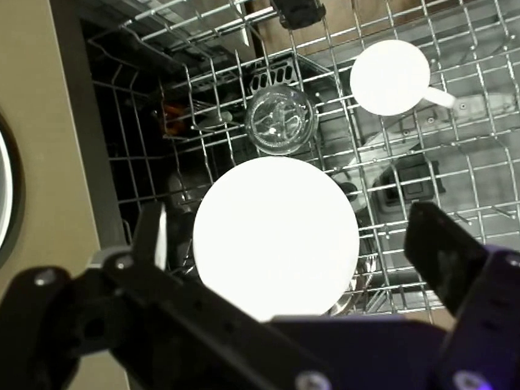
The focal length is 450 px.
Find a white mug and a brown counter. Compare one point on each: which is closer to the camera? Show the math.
White mug: pixel (390, 77), depth ~ 49.5 cm
Brown counter: pixel (56, 158), depth ~ 38.4 cm
Depths: 38.4 < 49.5
Answer: brown counter
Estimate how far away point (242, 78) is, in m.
0.673
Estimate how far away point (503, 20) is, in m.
0.554
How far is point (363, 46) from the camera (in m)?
0.601
